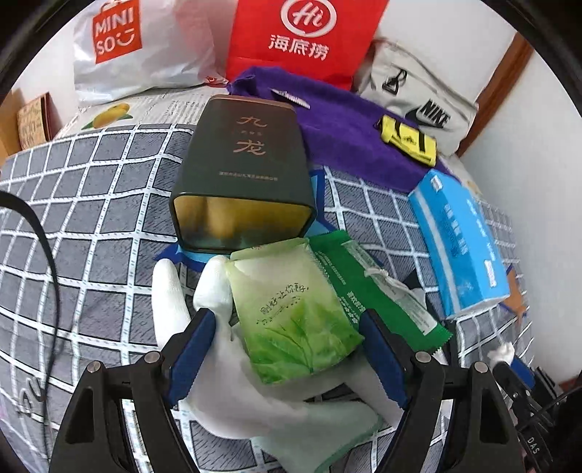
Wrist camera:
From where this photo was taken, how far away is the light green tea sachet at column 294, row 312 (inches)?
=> Estimated at 4.1 inches.
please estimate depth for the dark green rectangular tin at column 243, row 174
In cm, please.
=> 11.1 centimeters, roughly.
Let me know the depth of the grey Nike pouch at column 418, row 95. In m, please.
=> The camera is 0.297 meters from the grey Nike pouch at column 418, row 95.
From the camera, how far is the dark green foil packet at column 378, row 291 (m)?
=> The depth is 0.134 meters.
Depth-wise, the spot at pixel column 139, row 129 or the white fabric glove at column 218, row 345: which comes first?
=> The white fabric glove at column 218, row 345 is closer.
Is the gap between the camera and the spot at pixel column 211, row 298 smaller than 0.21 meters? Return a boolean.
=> True
